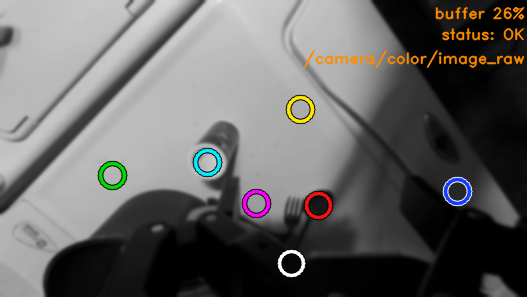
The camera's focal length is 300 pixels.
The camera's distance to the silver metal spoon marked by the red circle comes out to 42.6 centimetres.
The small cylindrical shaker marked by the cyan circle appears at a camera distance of 32.0 centimetres.
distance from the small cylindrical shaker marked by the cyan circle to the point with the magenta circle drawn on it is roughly 14.0 centimetres
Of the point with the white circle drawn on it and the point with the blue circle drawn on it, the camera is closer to the point with the white circle drawn on it.
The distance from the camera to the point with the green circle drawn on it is 43.4 centimetres.
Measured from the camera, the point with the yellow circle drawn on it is 38.4 centimetres away.
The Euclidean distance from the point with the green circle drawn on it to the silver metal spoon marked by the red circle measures 29.7 centimetres.
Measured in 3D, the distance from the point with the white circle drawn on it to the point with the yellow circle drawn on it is 31.3 centimetres.
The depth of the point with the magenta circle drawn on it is 43.6 centimetres.
